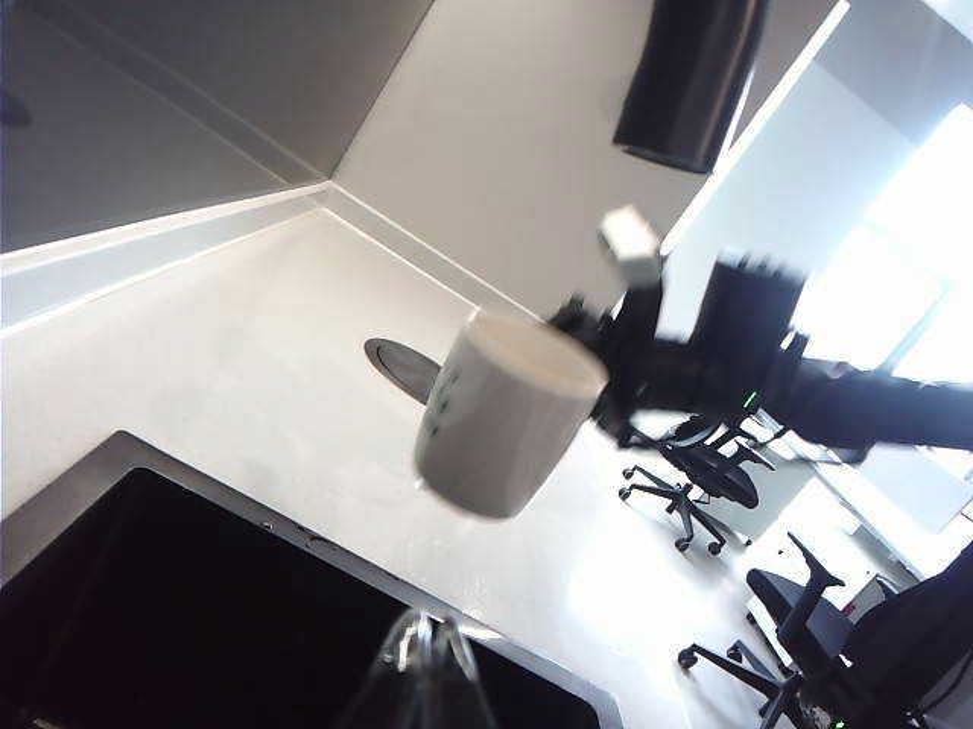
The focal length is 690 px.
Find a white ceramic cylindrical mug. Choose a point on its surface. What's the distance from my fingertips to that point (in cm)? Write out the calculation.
Where the fingertips would meet: at (431, 642), depth ≈ 9.5 cm
White ceramic cylindrical mug: at (519, 386), depth ≈ 35.6 cm
Forward = object depth - fingertip depth = 35.6 - 9.5 = 26.1 cm
Right of the fingertips ≈ 1.9 cm
Down from the fingertips ≈ -2.7 cm
Total distance = sqrt(forward^2 + right^2 + down^2) = sqrt(26.1^2 + 1.9^2 + (-2.7)^2) = 26.3 cm
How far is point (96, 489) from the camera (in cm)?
39.3
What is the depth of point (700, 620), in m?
2.72
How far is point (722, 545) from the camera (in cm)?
353.8
